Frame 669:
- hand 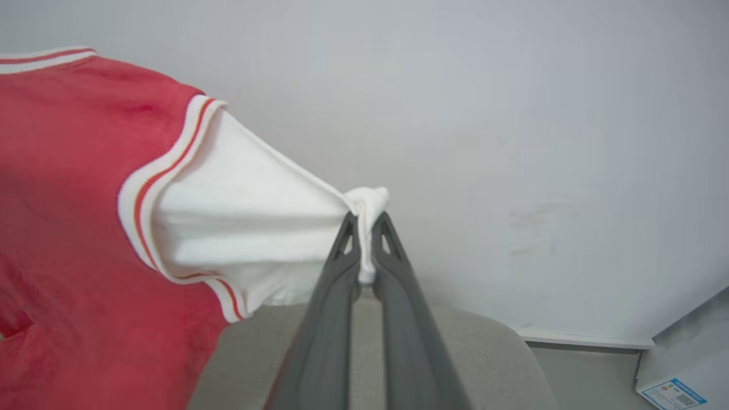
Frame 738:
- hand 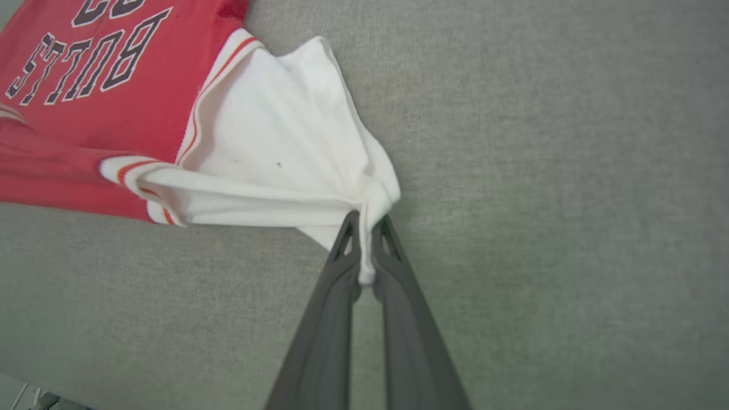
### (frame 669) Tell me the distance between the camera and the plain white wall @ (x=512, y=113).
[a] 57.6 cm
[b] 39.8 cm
b

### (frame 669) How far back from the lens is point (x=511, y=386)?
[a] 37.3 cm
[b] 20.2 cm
a

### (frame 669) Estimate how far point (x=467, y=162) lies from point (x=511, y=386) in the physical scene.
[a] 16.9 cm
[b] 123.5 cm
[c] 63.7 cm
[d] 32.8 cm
d

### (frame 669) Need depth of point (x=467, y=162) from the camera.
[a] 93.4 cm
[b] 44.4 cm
b

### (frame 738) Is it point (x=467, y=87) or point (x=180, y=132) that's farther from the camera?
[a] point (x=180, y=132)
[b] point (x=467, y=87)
a

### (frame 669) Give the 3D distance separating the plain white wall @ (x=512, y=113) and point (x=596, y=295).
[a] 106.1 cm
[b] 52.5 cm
b

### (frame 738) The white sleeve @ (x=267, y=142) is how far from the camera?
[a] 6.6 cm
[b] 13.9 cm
b

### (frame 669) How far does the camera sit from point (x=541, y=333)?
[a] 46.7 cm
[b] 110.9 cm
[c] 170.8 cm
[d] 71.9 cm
d

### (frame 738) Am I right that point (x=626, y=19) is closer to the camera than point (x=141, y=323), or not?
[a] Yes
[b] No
a

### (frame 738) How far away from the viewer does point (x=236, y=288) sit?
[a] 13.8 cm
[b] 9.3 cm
a

